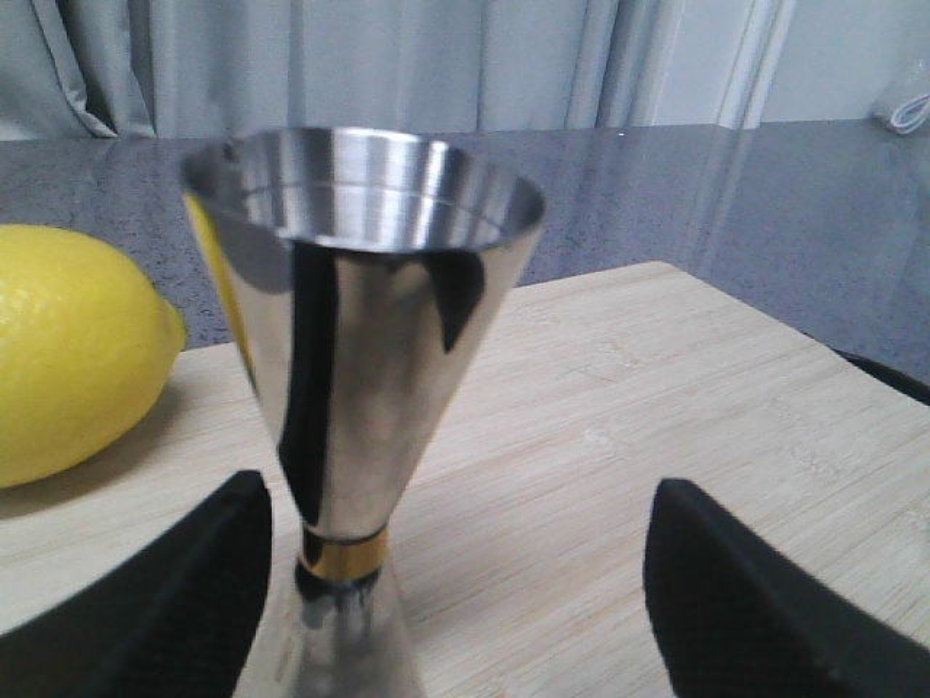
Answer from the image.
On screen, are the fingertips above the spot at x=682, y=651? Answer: Yes
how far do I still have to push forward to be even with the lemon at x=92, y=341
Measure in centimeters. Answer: 6.7 centimeters
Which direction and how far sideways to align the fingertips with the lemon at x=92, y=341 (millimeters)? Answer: Left 90 millimeters
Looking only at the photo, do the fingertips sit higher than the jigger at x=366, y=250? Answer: No
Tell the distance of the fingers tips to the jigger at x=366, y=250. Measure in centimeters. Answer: 6.0 centimeters
